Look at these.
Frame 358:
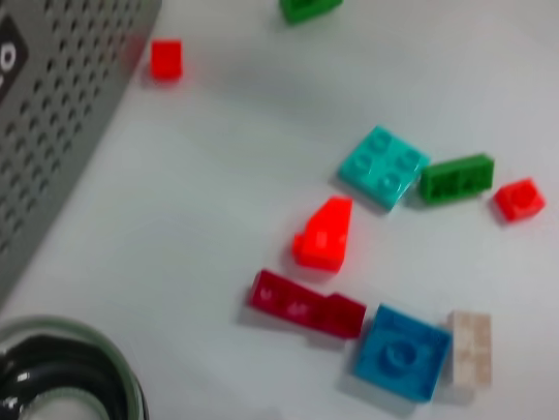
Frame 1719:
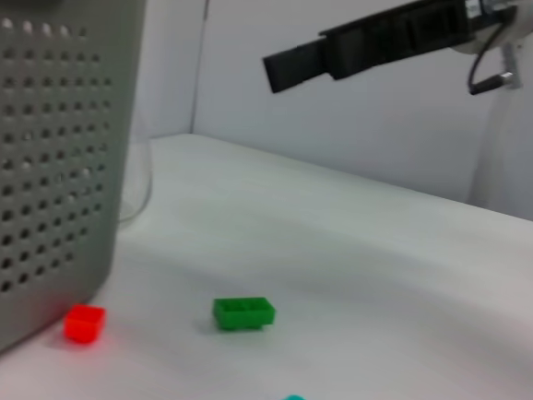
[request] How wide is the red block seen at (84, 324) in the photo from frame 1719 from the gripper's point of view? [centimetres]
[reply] 1.9 cm
